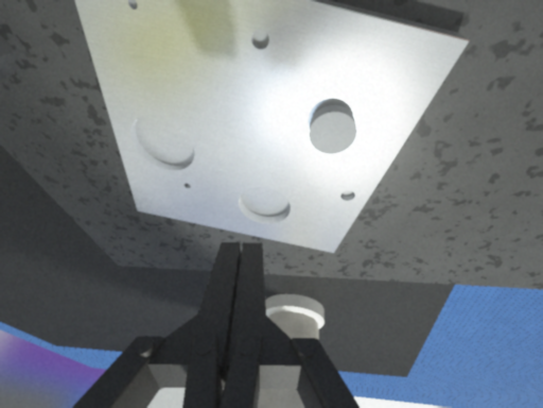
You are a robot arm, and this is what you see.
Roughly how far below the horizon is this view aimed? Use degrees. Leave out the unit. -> 44
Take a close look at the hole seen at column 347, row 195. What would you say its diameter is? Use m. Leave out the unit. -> 0.01
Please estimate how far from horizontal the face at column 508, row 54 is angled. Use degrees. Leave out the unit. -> 0
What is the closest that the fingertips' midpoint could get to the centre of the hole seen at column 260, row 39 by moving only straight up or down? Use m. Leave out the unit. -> 0.05
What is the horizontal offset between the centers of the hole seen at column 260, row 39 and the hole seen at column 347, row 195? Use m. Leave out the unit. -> 0.12
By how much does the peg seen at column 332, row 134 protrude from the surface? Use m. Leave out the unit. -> 0.01
